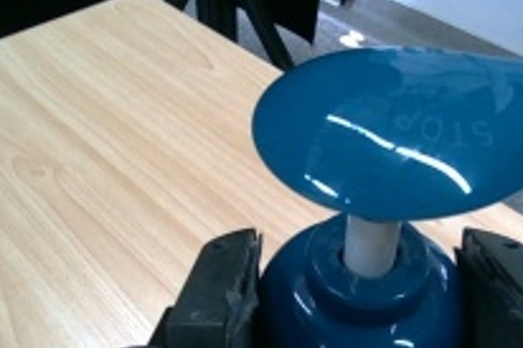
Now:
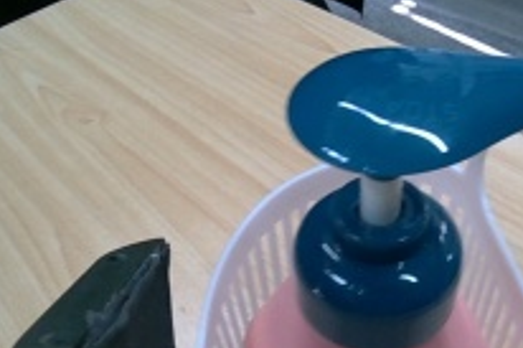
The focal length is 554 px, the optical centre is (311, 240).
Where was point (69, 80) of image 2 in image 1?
[21, 125]
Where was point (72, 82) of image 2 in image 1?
[24, 128]
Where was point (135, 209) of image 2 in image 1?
[88, 275]
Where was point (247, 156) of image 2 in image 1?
[203, 223]
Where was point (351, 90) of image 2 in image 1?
moved
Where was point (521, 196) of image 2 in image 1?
hidden
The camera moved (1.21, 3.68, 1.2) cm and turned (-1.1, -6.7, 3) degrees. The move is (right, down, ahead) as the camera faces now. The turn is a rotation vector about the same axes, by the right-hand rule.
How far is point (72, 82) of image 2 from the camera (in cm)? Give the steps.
In image 1: (24, 128)
Lens distortion: small
Without the rotation = (24, 128) rotated by (1.1, 6.7, -3) degrees = (96, 136)
Disparity in y = 136 - 82 = 54 px
Pixels from centre = 136 - 240 = -104 px
Depth = (focal length × move down - pixels from centre × move ahead) / disparity = (554 × 3.68 - (-104) × 1.2) / 54 = (2038.72 - (-124.8)) / 54 = 2163.52 / 54 = 40.1 cm
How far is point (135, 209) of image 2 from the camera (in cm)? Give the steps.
In image 1: (88, 275)
Lens distortion: small
Without the rotation = (88, 275) rotated by (1.1, 6.7, -3) degrees = (162, 273)
Disparity in y = 273 - 209 = 64 px
Pixels from centre = 273 - 240 = 33 px
Depth = (focal length × move down - pixels from centre × move ahead) / disparity = (554 × 3.68 - 33 × 1.2) / 64 = (2038.72 - 39.6) / 64 = 1999.12 / 64 = 31.2 cm
